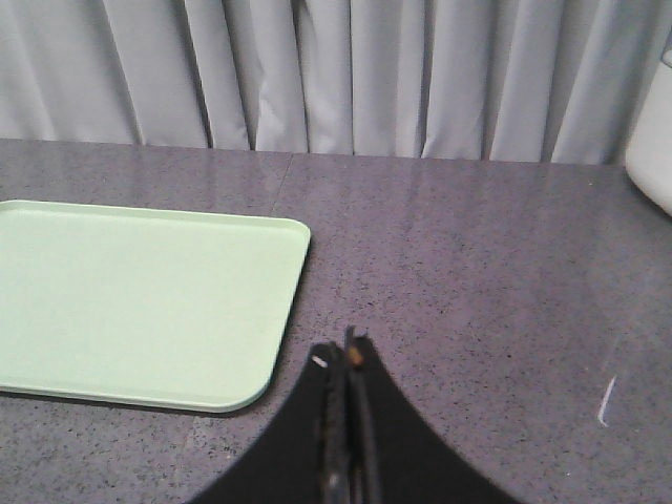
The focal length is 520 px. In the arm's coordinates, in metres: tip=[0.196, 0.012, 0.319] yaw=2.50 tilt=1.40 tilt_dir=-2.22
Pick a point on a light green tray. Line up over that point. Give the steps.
Light green tray: at (131, 305)
Going straight down, the gripper lands: below the image
Gap right in the image ≈ -0.186 m
Gap up in the image ≈ 0.286 m
Image right, in the arm's axes = (cos(yaw), sin(yaw)) = (cos(2.50), sin(2.50)) = (-0.801, 0.598)
Image up, in the arm's axes = (-sin(yaw), cos(yaw)) = (-0.598, -0.801)
Move = gap right × image right + gap up × image up = -0.186 × (-0.801, 0.598) + 0.286 × (-0.598, -0.801) = (-0.022, -0.340) m
Target = tip + move = (0.196, 0.012) + (-0.022, -0.340) = (0.174, -0.328) m
Length of the move = √((-0.022)² + (-0.340)²) = 0.341 m
Lined up before moving (within 0.02 m)? 0.341 ≥ 0.02, so no
